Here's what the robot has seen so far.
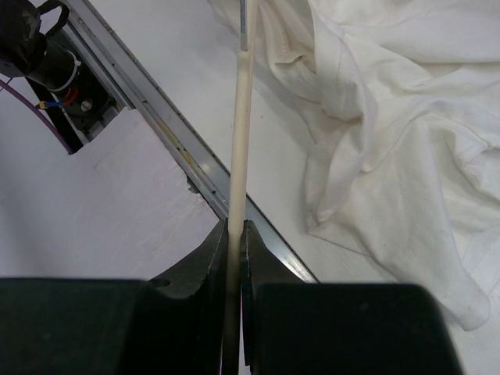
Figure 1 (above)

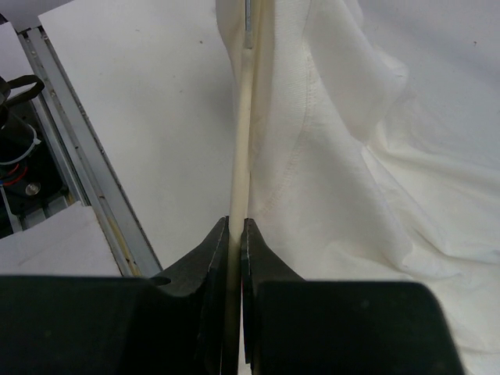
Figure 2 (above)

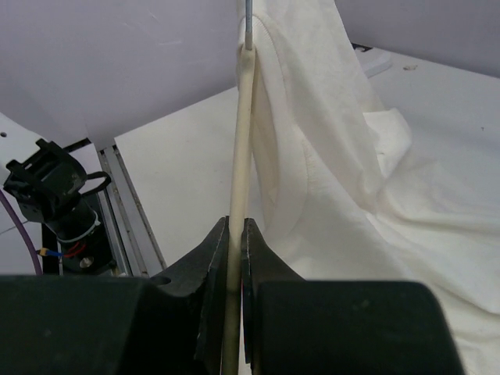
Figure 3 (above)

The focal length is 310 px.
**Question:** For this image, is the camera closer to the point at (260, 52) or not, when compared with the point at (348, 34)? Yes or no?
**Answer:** yes

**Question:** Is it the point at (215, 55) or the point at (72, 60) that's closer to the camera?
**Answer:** the point at (72, 60)

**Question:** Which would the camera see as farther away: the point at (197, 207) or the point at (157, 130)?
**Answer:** the point at (157, 130)

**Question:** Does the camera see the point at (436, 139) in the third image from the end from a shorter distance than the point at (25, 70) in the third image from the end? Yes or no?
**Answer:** yes

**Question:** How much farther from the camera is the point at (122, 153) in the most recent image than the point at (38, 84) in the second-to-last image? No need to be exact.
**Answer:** 23 cm

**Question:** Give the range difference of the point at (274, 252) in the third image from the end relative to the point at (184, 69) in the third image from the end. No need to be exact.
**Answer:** -8 cm

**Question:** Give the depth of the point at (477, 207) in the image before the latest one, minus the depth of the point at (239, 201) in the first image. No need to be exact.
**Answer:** 19 cm

